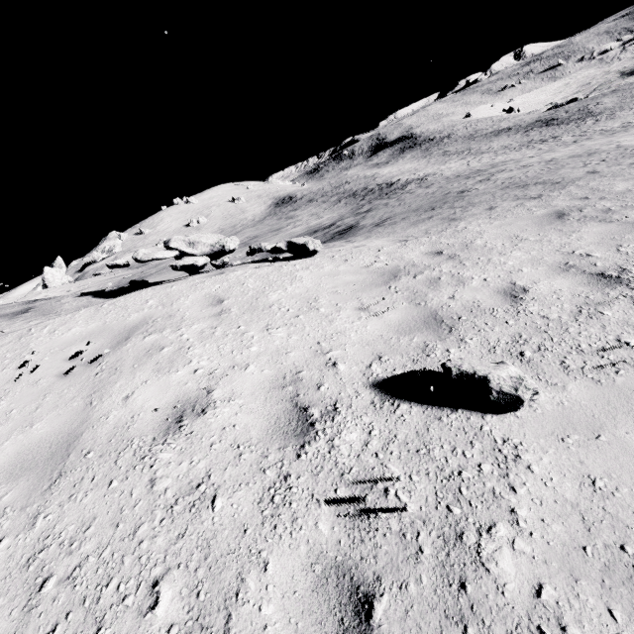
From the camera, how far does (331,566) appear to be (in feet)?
6.35

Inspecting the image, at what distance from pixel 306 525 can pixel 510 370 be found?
79.1 inches

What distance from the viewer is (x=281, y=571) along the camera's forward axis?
1.94m

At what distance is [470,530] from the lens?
192cm

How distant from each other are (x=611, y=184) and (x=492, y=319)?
7.38 m

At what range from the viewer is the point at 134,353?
4012 mm

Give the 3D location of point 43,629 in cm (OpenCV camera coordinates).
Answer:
(-161, 184, 187)

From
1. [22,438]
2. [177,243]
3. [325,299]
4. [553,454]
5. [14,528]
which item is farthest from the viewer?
[177,243]

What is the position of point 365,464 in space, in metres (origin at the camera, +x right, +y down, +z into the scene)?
(0.38, 1.16, 2.50)

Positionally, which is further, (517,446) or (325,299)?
(325,299)

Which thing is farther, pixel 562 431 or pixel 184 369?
pixel 184 369

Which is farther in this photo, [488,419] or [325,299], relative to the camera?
[325,299]

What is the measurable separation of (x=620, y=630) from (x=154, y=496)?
275 centimetres

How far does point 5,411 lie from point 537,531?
525 centimetres

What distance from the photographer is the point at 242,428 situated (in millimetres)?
2881

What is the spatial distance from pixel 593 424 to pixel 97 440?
4.14m

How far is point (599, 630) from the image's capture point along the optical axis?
1435 millimetres

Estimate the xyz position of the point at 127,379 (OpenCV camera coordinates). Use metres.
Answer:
(-2.15, 0.71, 3.60)

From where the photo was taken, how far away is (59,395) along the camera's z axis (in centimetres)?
371

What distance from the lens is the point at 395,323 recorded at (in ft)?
14.1

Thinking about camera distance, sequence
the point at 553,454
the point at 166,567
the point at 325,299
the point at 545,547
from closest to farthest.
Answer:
the point at 545,547, the point at 166,567, the point at 553,454, the point at 325,299

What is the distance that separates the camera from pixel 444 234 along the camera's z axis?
24.2ft

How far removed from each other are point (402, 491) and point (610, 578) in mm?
1081
